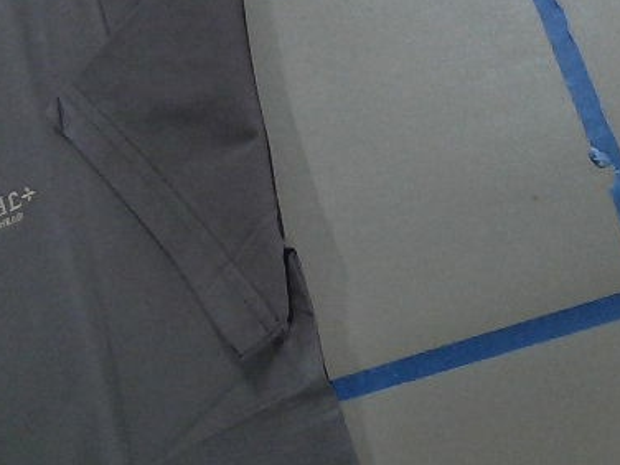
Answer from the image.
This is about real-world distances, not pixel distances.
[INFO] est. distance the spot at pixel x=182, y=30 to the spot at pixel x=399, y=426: 0.216 m
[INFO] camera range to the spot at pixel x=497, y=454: 0.312 m
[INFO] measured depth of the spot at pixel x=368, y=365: 0.331 m
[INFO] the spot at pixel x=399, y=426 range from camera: 0.324 m
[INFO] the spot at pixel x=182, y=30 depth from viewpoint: 0.379 m
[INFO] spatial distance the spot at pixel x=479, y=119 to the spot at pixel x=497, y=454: 0.139 m
